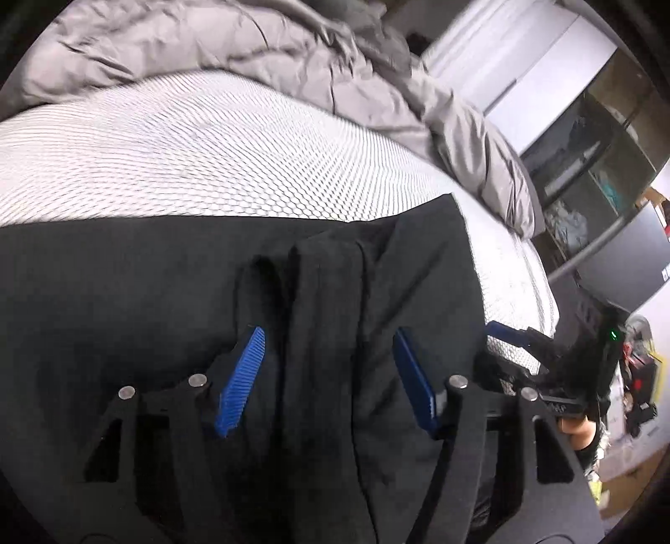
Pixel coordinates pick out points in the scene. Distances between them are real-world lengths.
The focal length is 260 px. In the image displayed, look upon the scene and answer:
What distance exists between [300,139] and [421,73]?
412 millimetres

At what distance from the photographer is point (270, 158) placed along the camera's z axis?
0.30 metres

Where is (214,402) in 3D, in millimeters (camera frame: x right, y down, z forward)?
(-34, 40, 64)

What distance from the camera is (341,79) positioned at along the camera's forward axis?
428mm

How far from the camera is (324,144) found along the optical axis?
1.251 ft

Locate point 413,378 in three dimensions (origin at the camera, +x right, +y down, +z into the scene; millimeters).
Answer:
(31, 39, 82)

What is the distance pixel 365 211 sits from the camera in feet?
1.10

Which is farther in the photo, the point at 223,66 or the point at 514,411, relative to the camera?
the point at 223,66

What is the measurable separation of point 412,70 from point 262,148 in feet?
1.54

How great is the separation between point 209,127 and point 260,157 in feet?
0.29

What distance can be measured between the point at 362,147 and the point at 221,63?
0.33m

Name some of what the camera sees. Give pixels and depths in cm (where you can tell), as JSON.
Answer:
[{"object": "dark screen", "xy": [619, 259]}, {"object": "white honeycomb-patterned mattress", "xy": [209, 147], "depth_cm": 25.6}]

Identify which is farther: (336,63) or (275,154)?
(336,63)

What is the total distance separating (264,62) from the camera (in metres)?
0.38

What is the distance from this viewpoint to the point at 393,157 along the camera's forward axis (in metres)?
0.49

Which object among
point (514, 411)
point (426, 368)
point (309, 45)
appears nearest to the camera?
point (514, 411)

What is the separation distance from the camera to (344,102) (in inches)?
17.35

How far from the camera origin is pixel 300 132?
0.37 m
